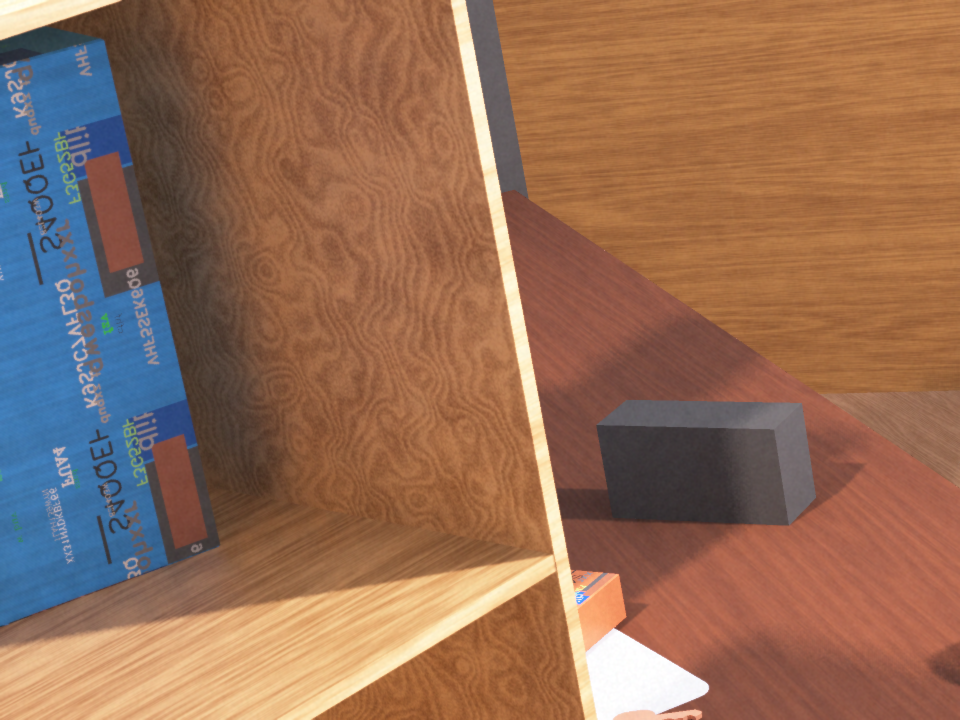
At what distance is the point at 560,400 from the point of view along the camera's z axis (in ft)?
5.829

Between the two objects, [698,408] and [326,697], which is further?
[698,408]

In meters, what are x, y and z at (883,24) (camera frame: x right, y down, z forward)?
(0.664, -0.552, 4.167)

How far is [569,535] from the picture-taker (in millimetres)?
1539

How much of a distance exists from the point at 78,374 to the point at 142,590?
0.082 metres

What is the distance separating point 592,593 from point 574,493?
0.227m

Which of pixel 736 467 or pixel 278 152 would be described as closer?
pixel 278 152

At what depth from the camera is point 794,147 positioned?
4307 mm

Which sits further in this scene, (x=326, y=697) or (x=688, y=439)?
(x=688, y=439)

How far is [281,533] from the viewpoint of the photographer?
0.949 metres

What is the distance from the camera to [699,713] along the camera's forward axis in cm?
127.6

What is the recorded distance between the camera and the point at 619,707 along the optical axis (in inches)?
51.39

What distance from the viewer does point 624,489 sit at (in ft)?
5.058

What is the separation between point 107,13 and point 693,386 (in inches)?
34.13

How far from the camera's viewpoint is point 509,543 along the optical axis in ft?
2.942

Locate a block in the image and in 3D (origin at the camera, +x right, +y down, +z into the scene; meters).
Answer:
(707, 461), at (0.135, 0.060, 1.504)

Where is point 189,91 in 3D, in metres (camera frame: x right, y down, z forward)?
(-0.107, -0.099, 0.932)

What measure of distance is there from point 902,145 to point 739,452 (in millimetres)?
2823
